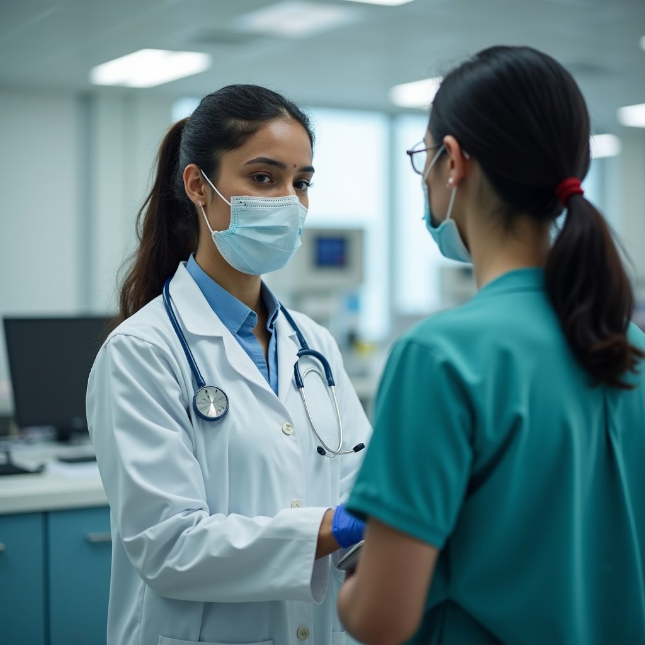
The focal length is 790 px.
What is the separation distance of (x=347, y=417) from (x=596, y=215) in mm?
754

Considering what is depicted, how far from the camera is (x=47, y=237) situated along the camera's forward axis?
5703mm

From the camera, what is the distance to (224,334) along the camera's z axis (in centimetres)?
134

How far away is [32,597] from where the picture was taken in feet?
6.71

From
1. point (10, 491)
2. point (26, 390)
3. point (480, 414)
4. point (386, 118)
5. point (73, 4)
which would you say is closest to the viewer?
point (480, 414)

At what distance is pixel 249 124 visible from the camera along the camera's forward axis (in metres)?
1.37

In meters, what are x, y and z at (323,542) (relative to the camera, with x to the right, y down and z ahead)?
(0.00, 0.31, 1.13)

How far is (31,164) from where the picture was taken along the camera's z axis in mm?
5648

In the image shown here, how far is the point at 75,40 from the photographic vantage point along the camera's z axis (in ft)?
14.5

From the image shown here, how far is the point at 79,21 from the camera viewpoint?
407 cm

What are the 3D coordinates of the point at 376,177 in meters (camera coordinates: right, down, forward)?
(0.49, -1.30, 7.14)

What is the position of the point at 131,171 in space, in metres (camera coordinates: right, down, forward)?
(-1.41, -1.12, 5.85)

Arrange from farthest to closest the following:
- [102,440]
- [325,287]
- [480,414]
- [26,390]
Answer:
[325,287]
[26,390]
[102,440]
[480,414]

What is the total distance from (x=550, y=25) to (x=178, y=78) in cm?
247

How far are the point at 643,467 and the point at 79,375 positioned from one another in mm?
2130

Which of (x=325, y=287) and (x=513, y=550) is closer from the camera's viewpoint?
(x=513, y=550)

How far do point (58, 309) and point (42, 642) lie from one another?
4011mm

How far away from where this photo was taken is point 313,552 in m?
1.12

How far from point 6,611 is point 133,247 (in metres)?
3.67

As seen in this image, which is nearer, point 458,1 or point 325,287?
point 458,1

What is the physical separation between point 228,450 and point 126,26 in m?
3.56

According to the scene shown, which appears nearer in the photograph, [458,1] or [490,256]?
[490,256]

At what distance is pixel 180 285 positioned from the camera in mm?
1385
